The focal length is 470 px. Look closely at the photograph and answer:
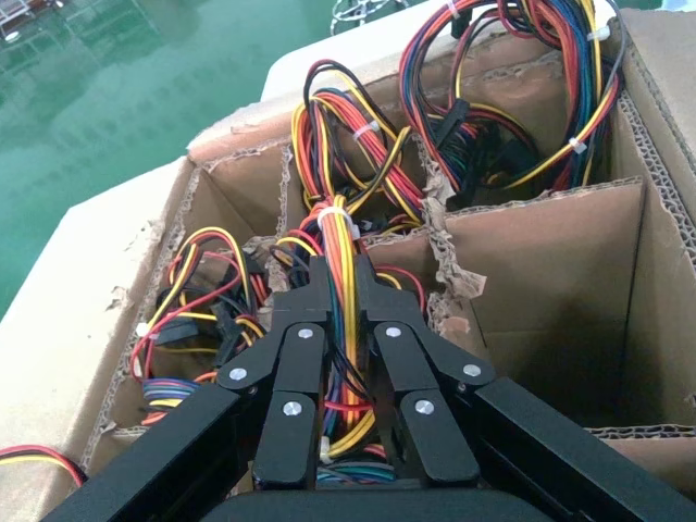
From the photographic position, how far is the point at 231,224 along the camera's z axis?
0.332 metres

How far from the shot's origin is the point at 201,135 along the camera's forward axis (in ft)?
1.053

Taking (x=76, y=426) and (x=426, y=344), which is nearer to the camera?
(x=426, y=344)

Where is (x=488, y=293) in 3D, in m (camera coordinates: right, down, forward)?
(0.072, 0.017, 0.251)

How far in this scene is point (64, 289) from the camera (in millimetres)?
284

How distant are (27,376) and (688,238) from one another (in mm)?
306

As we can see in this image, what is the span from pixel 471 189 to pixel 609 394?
0.534 feet

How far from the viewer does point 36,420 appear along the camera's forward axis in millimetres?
217

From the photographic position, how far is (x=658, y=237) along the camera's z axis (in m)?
0.185

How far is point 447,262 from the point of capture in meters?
0.202

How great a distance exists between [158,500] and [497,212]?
171 millimetres

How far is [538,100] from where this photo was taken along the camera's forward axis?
266 millimetres

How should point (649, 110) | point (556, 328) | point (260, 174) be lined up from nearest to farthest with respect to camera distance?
point (649, 110), point (556, 328), point (260, 174)

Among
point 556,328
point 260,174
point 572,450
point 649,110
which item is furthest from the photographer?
point 260,174

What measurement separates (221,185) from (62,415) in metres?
0.177

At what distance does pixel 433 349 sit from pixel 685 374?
0.118 meters

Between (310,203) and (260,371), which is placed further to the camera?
(310,203)

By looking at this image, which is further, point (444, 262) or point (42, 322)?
point (42, 322)

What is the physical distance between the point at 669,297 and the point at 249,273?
17.8cm

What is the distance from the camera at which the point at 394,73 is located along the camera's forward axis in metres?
0.270

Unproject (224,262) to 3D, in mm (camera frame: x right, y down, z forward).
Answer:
(-68, 1, 257)

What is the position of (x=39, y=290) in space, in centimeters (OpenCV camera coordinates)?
(-20.6, 2.0, 29.9)

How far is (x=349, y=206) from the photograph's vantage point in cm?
21.7
